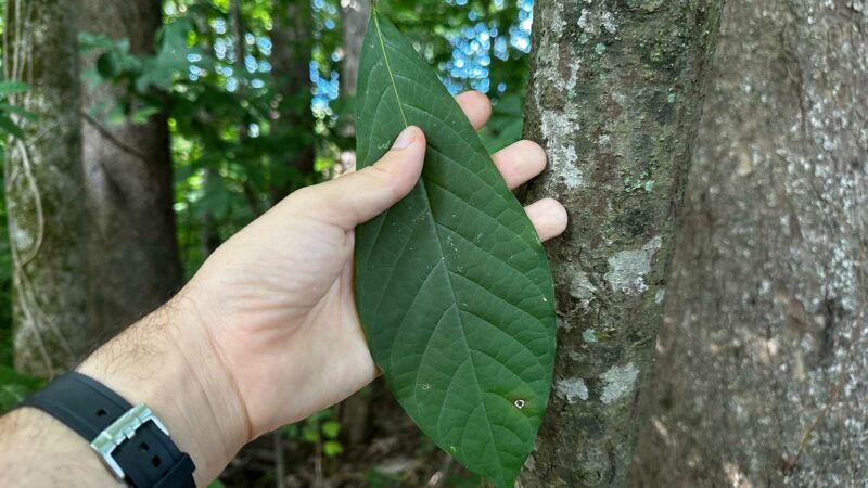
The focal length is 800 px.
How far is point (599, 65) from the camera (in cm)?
26.6
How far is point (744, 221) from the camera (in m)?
0.426
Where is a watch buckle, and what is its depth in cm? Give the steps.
Location: (123, 435)
Edges: (102, 461), (149, 408)
Apparent size = sqrt((149 - 102)**2 + (461 - 408)**2) = 71 px
Physical size ~ 2.6 cm
Distance = focal length * physical size / apparent size = 800 * 2.6 / 71 = 29.3 cm
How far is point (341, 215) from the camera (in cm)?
31.4
